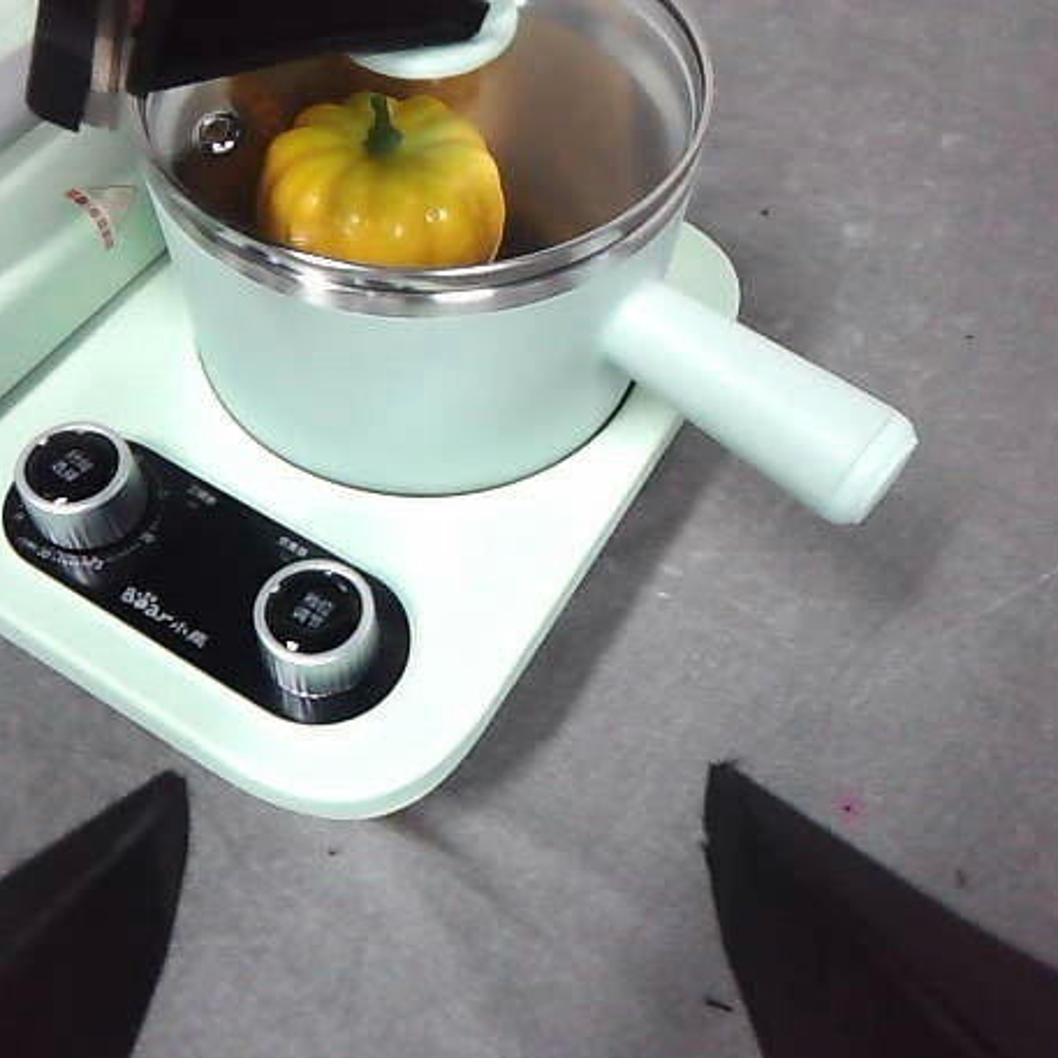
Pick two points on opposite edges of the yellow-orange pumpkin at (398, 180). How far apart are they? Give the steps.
Physical size ≈ 7.7 cm
Endpoints: (263, 175), (504, 184)
Size in pixels = √((504 - 263)² + (184 - 175)²) = 241 px
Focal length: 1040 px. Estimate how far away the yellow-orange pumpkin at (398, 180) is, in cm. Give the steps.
Depth = focal length · physical size / size in pixels = 1040 · 7.7 / 241 = 33.2 cm
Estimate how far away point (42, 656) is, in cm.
30.4
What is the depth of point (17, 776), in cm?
33.1
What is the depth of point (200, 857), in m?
0.319
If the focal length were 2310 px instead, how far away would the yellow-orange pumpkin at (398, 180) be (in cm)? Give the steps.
Depth = focal length · physical size / size in pixels = 2310 · 7.7 / 241 = 73.8 cm
